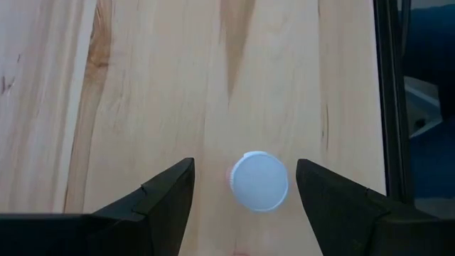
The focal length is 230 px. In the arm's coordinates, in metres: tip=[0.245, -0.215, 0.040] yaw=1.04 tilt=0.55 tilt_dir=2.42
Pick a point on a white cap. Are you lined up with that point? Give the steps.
White cap: pixel (258, 177)
Where the gripper would land: (250, 170)
Offset right in the image ≈ 0.004 m
Offset up in the image ≈ -0.003 m
Image right, in the arm's axes = (cos(yaw), sin(yaw)) = (cos(1.04), sin(1.04)) = (0.506, 0.862)
Image up, in the arm's axes = (-sin(yaw), cos(yaw)) = (-0.862, 0.506)
Move = offset right × image right + offset up × image up = 0.004 × (0.506, 0.862) + (-0.003) × (-0.862, 0.506) = (0.005, 0.002) m
Target = tip + move = (0.245, -0.215) + (0.005, 0.002) = (0.250, -0.213) m
Length of the move = √(0.005² + 0.002²) = 0.005 m
Lined up (within 0.02 m)? 0.005 < 0.02, so yes
